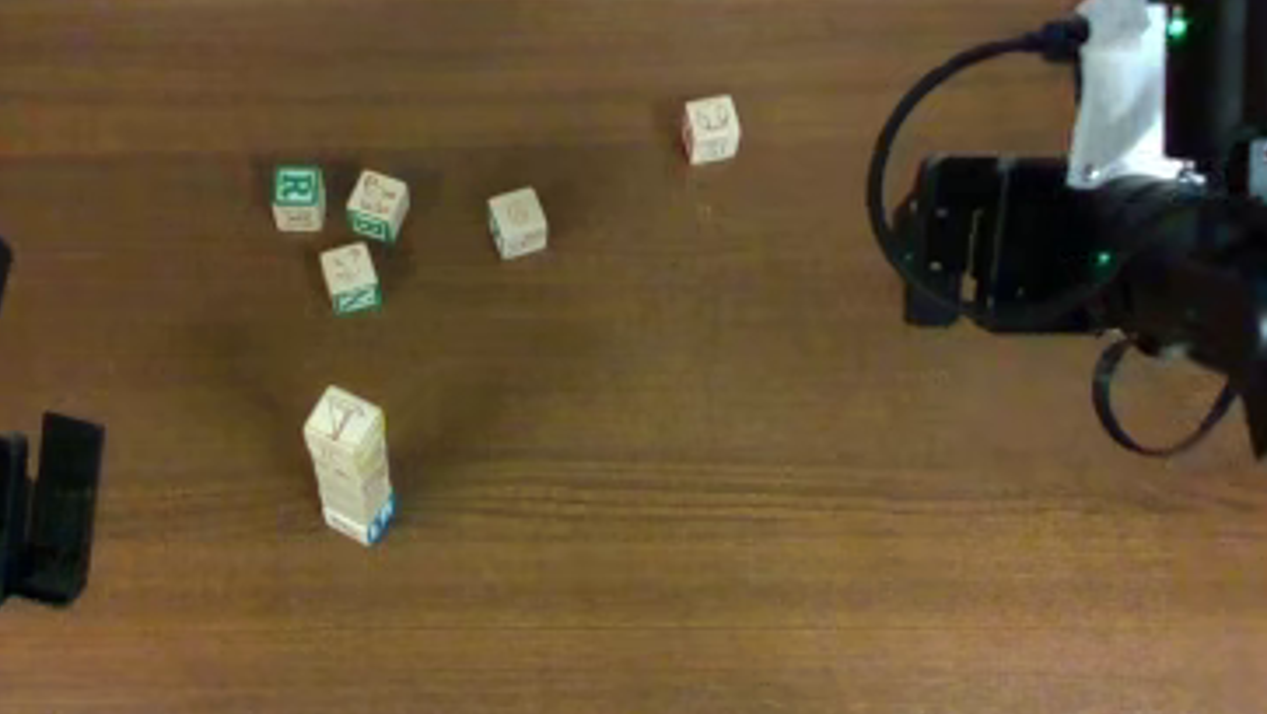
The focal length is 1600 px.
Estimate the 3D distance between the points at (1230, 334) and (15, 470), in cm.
38.3
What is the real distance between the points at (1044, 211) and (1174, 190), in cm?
5.5
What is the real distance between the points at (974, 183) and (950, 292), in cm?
4.4
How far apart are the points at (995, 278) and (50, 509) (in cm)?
36.0
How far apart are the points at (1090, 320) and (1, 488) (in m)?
0.410
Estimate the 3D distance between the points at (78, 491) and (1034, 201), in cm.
36.9
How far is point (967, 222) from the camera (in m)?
0.626
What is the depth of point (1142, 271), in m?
0.553
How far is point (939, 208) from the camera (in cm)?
62.2
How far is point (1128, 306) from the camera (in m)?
0.573
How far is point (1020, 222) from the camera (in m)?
0.608
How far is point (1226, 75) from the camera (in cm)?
50.4
